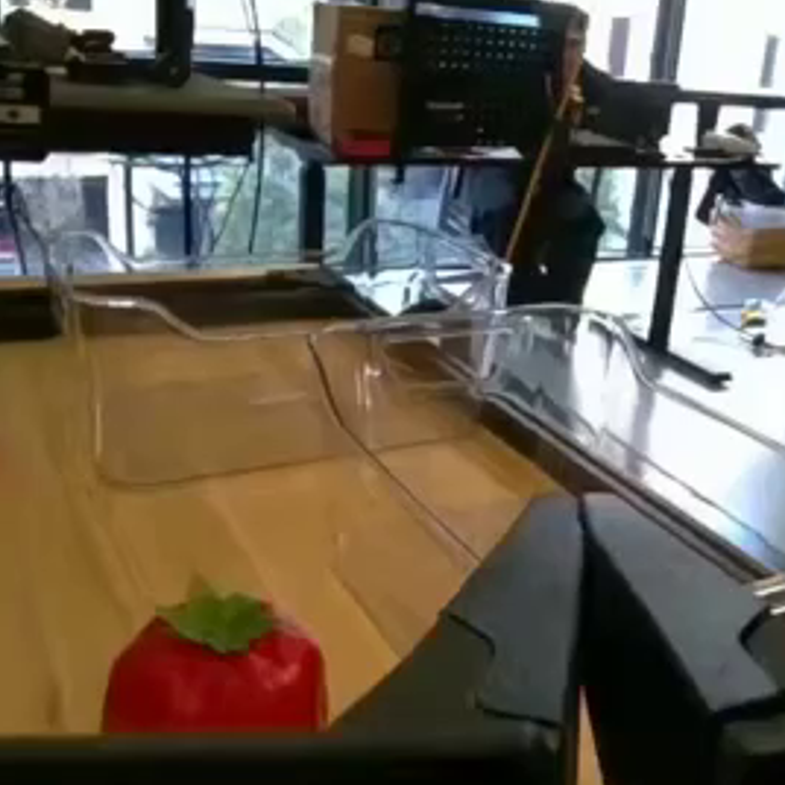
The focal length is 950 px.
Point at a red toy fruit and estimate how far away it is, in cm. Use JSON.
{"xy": [221, 672], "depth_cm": 28.4}
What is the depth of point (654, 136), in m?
3.302
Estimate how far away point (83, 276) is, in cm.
80.9
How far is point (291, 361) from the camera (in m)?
0.701
